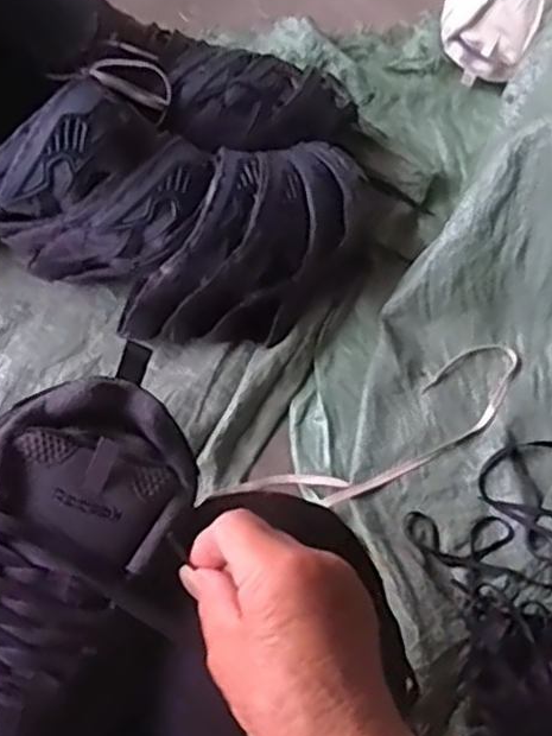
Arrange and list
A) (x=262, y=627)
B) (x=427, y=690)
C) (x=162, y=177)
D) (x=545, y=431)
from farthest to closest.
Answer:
1. (x=545, y=431)
2. (x=162, y=177)
3. (x=427, y=690)
4. (x=262, y=627)

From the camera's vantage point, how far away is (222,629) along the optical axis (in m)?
0.31

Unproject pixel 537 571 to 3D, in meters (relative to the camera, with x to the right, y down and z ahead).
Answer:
(0.270, 0.215, 0.787)

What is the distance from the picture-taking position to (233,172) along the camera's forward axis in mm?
785

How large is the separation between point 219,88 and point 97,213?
214 mm

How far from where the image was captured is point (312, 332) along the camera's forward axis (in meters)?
0.88

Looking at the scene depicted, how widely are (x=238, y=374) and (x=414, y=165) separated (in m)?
0.36

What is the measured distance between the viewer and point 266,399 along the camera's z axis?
33.67 inches

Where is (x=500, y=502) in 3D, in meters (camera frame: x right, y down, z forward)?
(0.241, 0.150, 0.824)

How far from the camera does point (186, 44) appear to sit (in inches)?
35.42

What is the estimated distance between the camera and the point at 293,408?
0.86 meters

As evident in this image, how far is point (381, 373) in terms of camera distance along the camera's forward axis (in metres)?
0.87

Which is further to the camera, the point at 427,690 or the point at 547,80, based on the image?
the point at 547,80

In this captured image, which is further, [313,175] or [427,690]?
[313,175]

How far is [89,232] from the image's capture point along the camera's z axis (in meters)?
0.77

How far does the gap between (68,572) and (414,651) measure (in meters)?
0.42

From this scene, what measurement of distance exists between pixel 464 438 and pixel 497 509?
3.41 inches

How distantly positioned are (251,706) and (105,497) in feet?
0.41

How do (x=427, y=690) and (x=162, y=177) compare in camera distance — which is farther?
(x=162, y=177)

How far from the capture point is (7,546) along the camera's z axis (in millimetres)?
348

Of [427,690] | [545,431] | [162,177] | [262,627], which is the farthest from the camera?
[545,431]

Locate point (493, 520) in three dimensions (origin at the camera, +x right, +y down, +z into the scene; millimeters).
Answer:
(233, 168, 819)

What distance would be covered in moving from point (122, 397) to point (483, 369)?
0.57 metres
